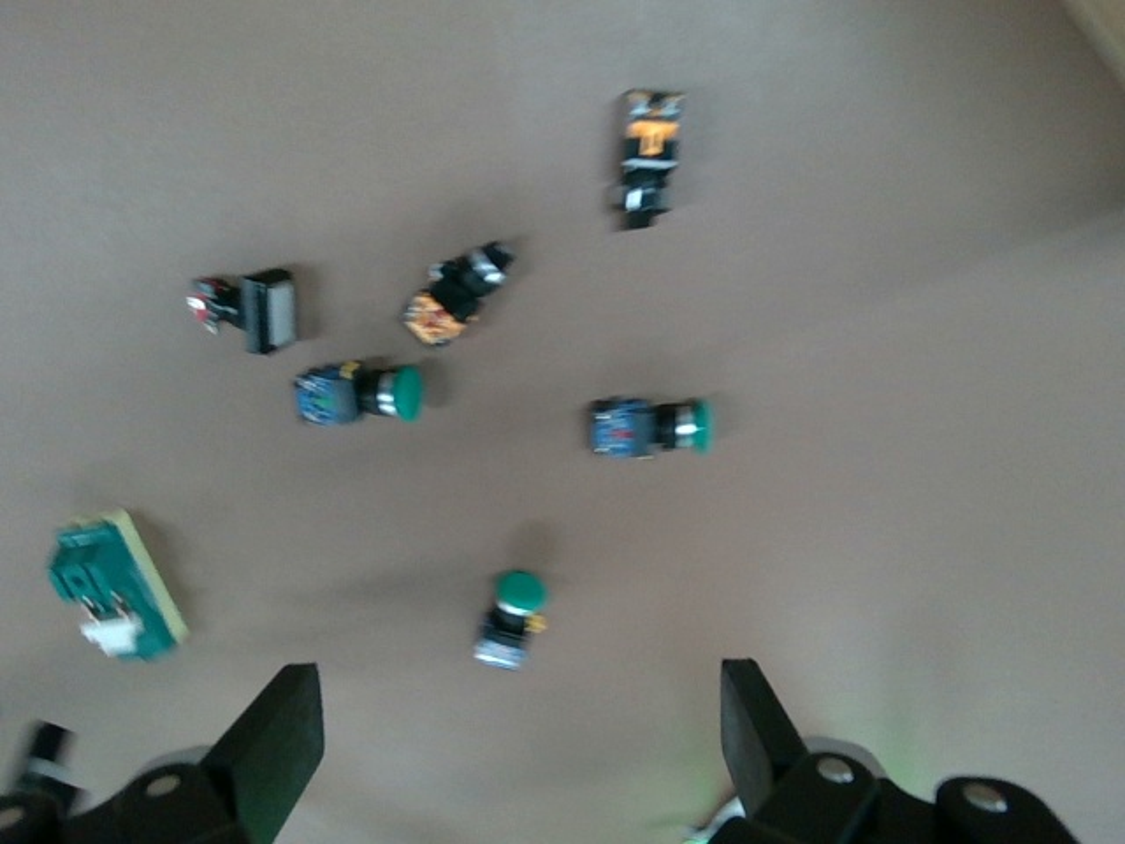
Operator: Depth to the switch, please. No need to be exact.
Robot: about 0.50 m
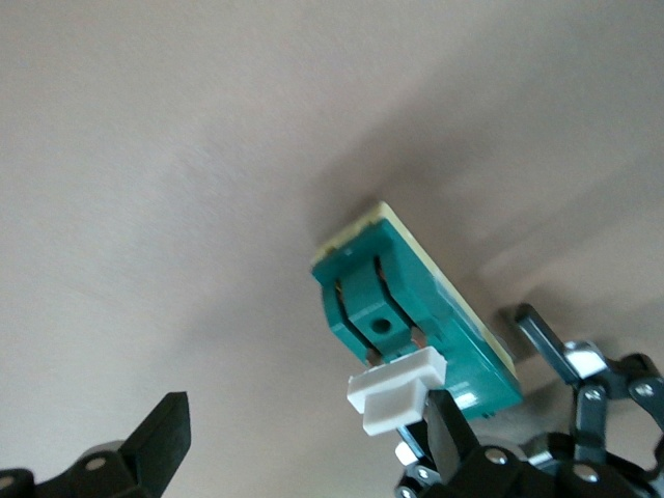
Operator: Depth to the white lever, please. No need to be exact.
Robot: about 0.16 m
